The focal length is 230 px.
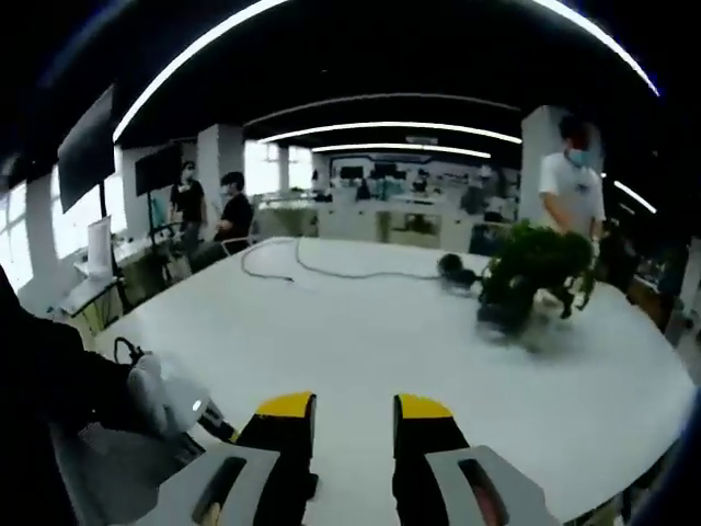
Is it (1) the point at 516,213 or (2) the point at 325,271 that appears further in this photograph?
(1) the point at 516,213

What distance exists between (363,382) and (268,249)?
0.941 metres

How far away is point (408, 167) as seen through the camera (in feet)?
10.981

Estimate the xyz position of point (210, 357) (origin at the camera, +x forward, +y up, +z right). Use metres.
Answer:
(0.415, -0.162, -0.304)

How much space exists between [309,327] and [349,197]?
2752 mm

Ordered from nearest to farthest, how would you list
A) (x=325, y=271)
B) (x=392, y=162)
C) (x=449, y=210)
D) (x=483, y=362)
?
(x=483, y=362) → (x=325, y=271) → (x=449, y=210) → (x=392, y=162)

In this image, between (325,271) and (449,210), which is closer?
(325,271)

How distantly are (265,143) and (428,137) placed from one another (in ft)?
10.261

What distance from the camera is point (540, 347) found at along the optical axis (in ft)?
1.318

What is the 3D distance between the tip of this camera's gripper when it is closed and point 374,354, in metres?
0.338

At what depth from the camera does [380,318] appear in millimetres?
572

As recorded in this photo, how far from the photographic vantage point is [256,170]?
387.0cm

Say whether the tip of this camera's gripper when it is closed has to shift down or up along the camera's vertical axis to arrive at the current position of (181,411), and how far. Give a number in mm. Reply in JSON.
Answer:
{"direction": "down", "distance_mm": 52}

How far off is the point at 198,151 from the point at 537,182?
17.186 feet

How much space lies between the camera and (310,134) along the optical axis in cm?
375.6

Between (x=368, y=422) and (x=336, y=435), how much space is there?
5.3 centimetres

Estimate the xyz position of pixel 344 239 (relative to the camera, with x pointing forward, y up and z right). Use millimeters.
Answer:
(2881, 540, -92)

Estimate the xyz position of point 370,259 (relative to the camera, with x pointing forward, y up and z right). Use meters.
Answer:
(0.973, 0.098, 0.080)

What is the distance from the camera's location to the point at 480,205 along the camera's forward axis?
107.38 inches

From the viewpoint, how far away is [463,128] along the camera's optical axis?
10.055 feet

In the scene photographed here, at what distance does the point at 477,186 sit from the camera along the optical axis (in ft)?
9.525

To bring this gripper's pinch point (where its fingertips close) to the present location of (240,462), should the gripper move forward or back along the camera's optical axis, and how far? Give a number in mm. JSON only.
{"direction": "back", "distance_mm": 77}

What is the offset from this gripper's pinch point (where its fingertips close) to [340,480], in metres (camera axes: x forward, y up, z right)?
(0.088, -0.198, -0.026)

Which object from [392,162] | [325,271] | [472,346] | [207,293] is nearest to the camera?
[472,346]

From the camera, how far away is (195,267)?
1.723m

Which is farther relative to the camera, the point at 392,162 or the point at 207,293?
the point at 392,162

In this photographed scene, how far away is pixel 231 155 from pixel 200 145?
0.662m
